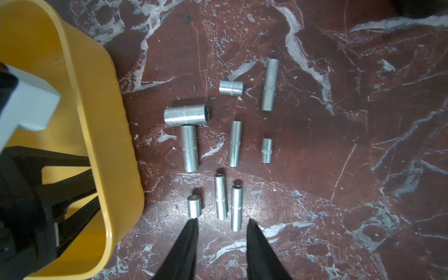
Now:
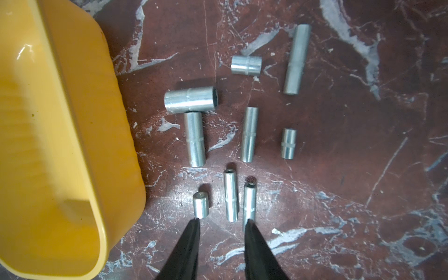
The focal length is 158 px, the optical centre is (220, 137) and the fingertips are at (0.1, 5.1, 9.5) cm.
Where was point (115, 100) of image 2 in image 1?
[120, 116]
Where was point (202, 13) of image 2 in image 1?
[196, 47]
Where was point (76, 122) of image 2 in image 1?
[92, 133]
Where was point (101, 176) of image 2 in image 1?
[110, 179]
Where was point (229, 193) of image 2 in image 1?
[219, 194]
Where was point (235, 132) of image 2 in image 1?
[224, 142]
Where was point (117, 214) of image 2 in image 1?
[120, 217]
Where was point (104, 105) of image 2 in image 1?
[112, 119]
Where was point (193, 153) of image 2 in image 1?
[188, 160]
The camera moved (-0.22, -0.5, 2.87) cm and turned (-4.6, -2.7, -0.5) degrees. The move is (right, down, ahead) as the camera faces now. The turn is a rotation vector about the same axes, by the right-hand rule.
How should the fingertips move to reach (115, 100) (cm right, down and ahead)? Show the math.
Match in image 1: (120, 116)
Lens distortion: small
Corrected for the turn = (120, 116) rotated by (4.6, 2.7, 0.5) degrees = (129, 103)
Shift in x = 129 - 115 = 14 px
Pixels from centre = 129 - 220 = -91 px
Depth = (focal length * move right - pixels from centre * move ahead) / shift = (158 * (-0.22) - (-91) * 2.87) / 14 = (-34.76 - (-261.17)) / 14 = 226.41 / 14 = 16.2 cm
Right of the camera ~ -10.8 cm
Down from the camera ~ -3.5 cm
Offset = (right, down, depth) - fingertips = (-10.8, -3.5, 16.2) - (0.1, 5.1, 9.5) = (-10.9, -8.6, 6.7) cm
Between the fingers? no
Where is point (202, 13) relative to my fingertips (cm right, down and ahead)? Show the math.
Match in image 1: (196, 47)
Lens distortion: small
Corrected for the turn = (196, 47) rotated by (4.6, 2.7, 0.5) degrees = (203, 30)
Shift in y = 30 - 13 = 17 px
Pixels from centre = 30 - 137 = -107 px
Depth = (focal length * move down - pixels from centre * move ahead) / shift = (158 * (-0.5) - (-107) * 2.87) / 17 = (-79 - (-307.09)) / 17 = 228.09 / 17 = 13.4 cm
Right of the camera ~ -1.5 cm
Down from the camera ~ -9.8 cm
Offset = (right, down, depth) - fingertips = (-1.5, -9.8, 13.4) - (0.1, 5.1, 9.5) = (-1.6, -14.9, 3.9) cm
Between the fingers? no
